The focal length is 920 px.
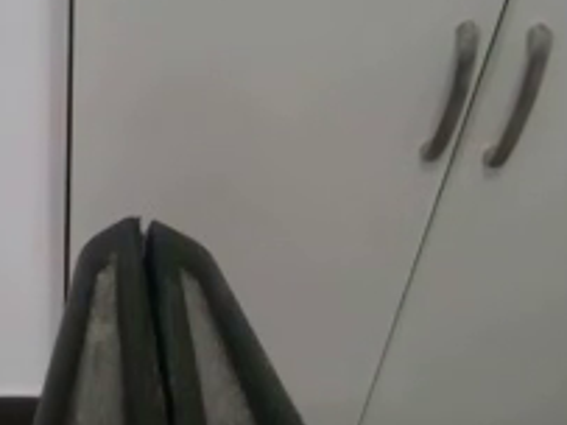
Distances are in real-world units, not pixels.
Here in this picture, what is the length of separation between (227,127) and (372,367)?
0.738ft

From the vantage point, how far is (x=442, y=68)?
497 millimetres

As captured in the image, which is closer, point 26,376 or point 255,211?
point 255,211

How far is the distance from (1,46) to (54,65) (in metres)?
0.278

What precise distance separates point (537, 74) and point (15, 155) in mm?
421

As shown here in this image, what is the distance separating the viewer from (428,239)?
56.9 cm

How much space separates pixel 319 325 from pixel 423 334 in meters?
0.068

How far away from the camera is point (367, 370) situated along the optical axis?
63.5cm

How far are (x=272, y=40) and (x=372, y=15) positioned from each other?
0.159ft

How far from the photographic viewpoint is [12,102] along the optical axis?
718 millimetres

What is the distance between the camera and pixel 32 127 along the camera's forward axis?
727 millimetres

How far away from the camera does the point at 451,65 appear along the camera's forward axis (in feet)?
1.636

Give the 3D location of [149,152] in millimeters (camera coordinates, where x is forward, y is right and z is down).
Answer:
(485, -71, -32)

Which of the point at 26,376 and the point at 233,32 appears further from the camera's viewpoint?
the point at 26,376

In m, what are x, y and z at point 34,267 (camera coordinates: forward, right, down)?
(0.810, -0.224, 0.048)

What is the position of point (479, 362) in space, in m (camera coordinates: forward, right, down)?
(0.645, 0.125, 0.100)

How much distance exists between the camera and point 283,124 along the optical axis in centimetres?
49.5

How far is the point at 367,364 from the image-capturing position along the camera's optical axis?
63.1 centimetres

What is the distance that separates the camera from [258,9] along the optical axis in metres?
0.452

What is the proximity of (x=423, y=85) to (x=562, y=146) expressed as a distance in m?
0.094
